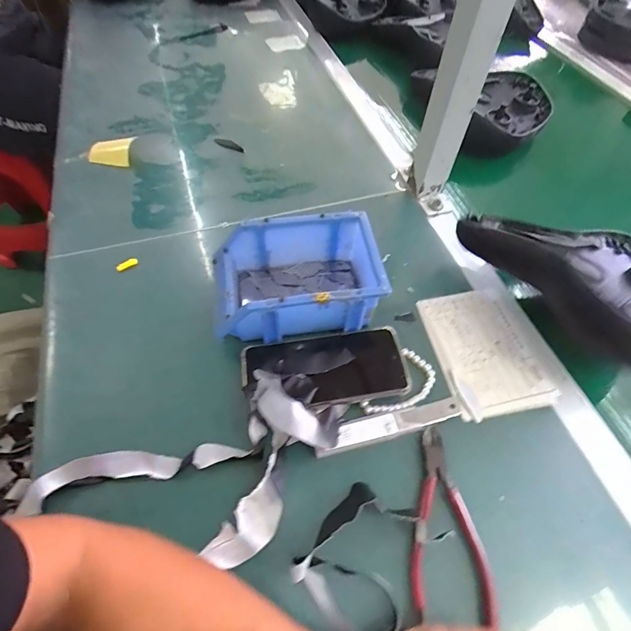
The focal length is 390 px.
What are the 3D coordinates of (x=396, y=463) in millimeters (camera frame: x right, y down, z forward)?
(75, 138, 362)

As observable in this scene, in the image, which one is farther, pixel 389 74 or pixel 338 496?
pixel 389 74

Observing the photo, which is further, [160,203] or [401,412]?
[160,203]

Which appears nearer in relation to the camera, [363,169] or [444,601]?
[444,601]

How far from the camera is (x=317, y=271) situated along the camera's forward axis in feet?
1.584

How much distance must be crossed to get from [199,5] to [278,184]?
918 mm

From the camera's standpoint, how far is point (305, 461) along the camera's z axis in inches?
14.22

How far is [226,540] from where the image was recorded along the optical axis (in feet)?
1.061

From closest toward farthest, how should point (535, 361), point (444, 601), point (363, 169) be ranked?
point (444, 601), point (535, 361), point (363, 169)

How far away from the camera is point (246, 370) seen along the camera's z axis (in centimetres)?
40.6

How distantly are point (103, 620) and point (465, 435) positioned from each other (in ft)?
1.062

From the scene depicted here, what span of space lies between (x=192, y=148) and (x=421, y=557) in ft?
2.183

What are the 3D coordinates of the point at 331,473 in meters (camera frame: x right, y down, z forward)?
(0.014, 0.144, 0.352)

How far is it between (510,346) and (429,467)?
0.586 ft

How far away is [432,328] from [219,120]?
21.63 inches

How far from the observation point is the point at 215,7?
1.083 metres

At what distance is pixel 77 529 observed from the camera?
26.6 cm

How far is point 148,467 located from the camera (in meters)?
0.352

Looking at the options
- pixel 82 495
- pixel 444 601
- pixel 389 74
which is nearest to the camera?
pixel 444 601

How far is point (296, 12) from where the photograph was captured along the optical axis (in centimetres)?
107.0

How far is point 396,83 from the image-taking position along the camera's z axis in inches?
44.34

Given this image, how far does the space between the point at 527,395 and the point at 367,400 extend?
0.563 feet

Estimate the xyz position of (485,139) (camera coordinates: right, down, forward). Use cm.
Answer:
(27.4, -28.3, 62.5)
